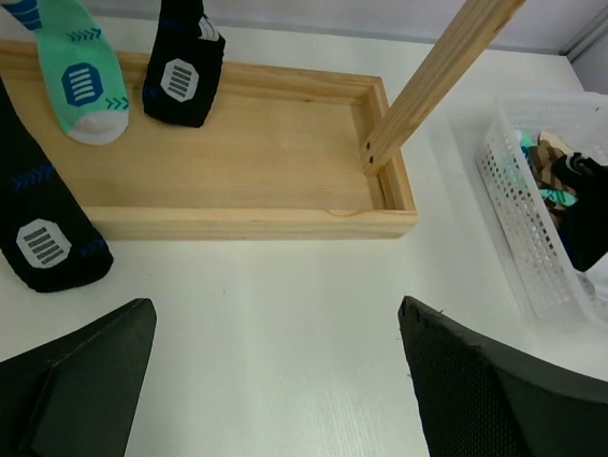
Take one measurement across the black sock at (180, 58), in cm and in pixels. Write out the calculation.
Physical size ≈ 8.7 cm
Edge pixels: (152, 52), (221, 67)
Apparent size = √((221 - 152)² + (67 - 52)²) = 71 px
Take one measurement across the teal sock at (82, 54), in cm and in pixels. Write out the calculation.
Physical size ≈ 8.1 cm
Edge pixels: (43, 74), (107, 42)
Apparent size = √((107 - 43)² + (74 - 42)²) = 72 px
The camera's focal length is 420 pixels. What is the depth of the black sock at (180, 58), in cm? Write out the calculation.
Distance from the camera = focal length × physical size / apparent size = 420 × 8.7 / 71 = 51.5 cm
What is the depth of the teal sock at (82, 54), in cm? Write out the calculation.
Distance from the camera = focal length × physical size / apparent size = 420 × 8.1 / 72 = 47.2 cm
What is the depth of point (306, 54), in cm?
66.7
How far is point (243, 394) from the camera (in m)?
0.446
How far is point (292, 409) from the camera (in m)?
0.452
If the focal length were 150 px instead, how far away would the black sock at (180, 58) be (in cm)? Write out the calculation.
Distance from the camera = focal length × physical size / apparent size = 150 × 8.7 / 71 = 18.4 cm
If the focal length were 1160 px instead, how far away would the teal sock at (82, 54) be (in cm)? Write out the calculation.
Distance from the camera = focal length × physical size / apparent size = 1160 × 8.1 / 72 = 130.5 cm
